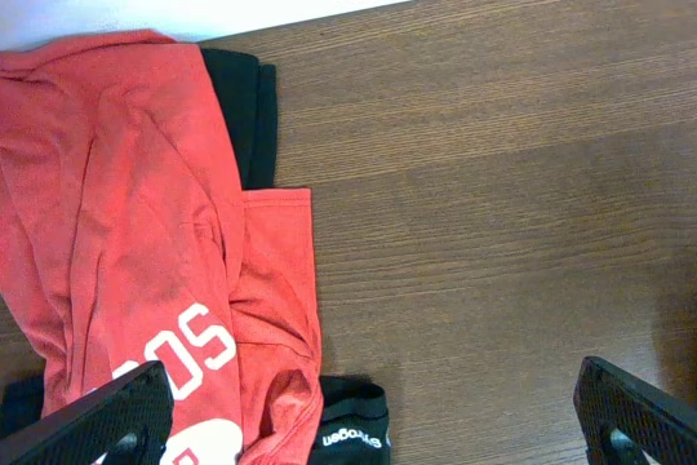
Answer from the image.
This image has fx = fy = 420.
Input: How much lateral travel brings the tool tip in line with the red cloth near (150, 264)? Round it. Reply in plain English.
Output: Approximately 18 cm left.
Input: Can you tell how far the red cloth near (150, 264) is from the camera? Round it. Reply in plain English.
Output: Somewhere near 33 cm.
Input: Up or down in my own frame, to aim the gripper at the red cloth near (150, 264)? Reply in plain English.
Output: Shift down.
